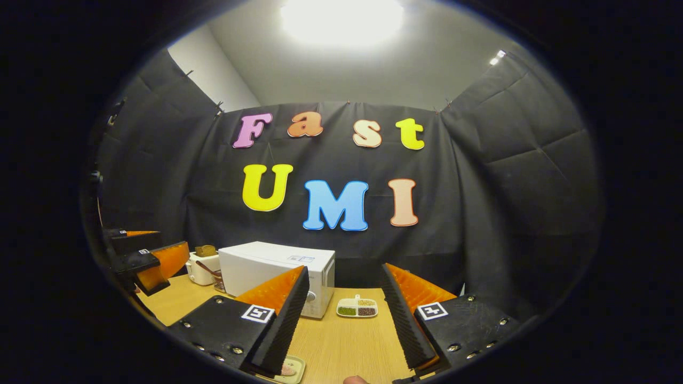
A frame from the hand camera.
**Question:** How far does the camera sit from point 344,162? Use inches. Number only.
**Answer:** 36.5

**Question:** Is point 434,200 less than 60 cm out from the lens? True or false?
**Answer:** False

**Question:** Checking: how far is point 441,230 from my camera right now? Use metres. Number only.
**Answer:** 0.790

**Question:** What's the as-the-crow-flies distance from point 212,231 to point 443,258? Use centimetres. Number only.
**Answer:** 139.6

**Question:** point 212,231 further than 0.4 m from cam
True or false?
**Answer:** True

